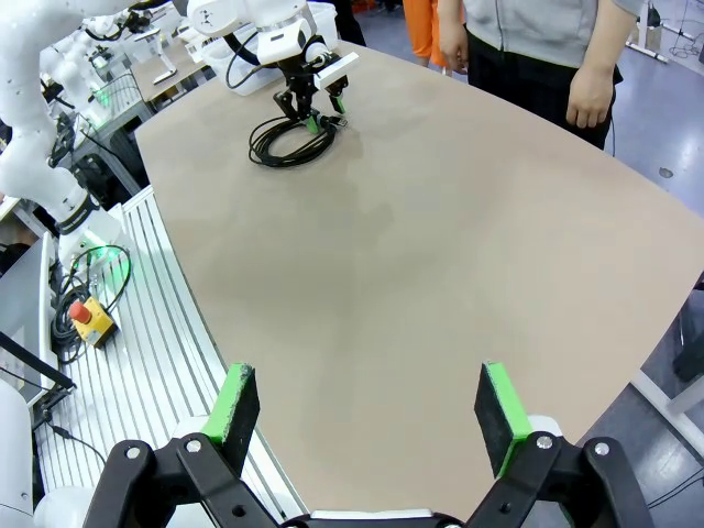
Which sits in front relative to the camera, the spot at pixel (340,428) or the spot at pixel (177,90)? The spot at pixel (340,428)
Need depth of the spot at pixel (388,327) from the camera. I need it in inches. 17.0 in
Depth of the spot at pixel (645,449) minus depth of the spot at pixel (476,315)? I need it in inches. 19.6 in
Find the distance between the spot at pixel (537,90) and the camera. I need it in inches. 29.3 in
How far from the camera would you say the spot at pixel (587,427) is? I need it in inches. 12.2 in
Taking depth into account, what's the distance between the spot at pixel (476,315) and the spot at pixel (645,449)? I need it in inches. 41.2 in
